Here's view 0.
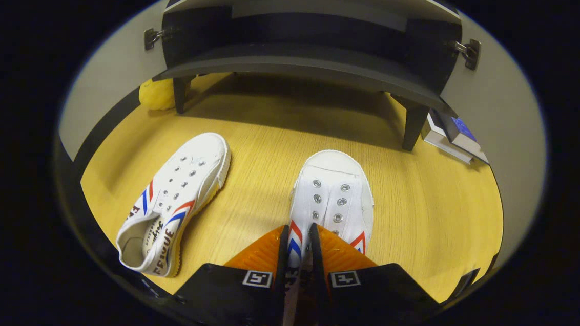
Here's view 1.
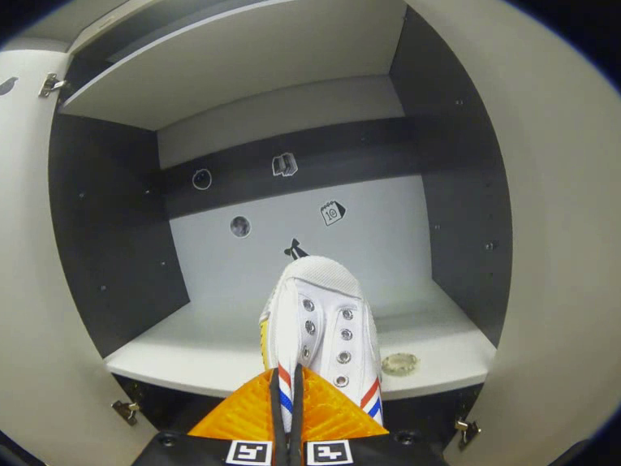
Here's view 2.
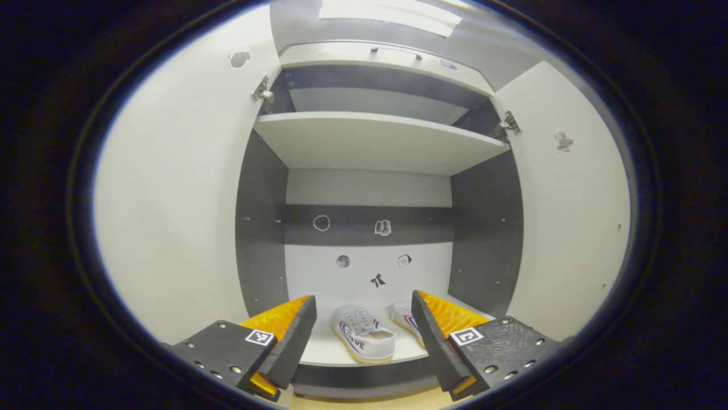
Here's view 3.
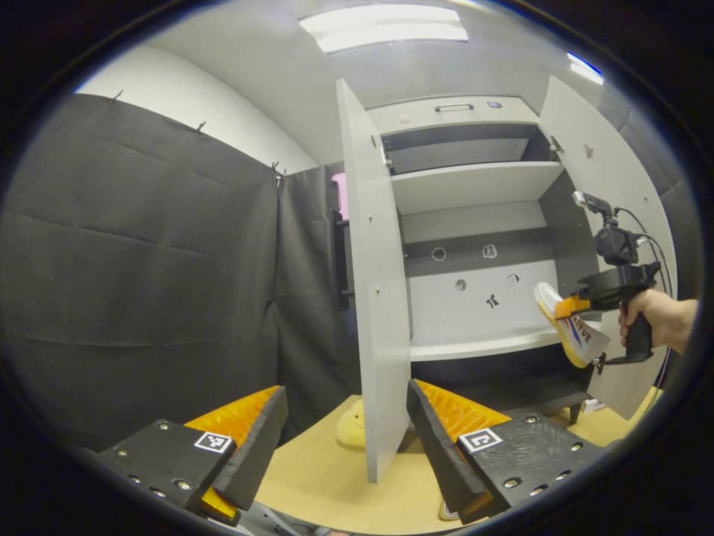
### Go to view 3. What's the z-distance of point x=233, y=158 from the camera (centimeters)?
The camera is 109.9 cm from point x=233, y=158.

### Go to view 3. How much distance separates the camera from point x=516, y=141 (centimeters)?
Around 55.0 cm.

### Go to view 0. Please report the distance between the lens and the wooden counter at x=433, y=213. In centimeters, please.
Close to 16.6 cm.

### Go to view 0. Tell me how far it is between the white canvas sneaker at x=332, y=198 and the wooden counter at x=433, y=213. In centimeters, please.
roughly 18.3 cm

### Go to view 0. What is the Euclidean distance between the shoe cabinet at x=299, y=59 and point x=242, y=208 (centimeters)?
Somewhere around 21.4 cm.

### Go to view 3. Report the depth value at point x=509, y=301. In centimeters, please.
Maybe 64.9 cm.

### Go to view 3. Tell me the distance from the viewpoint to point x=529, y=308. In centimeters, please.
It's 62.3 cm away.

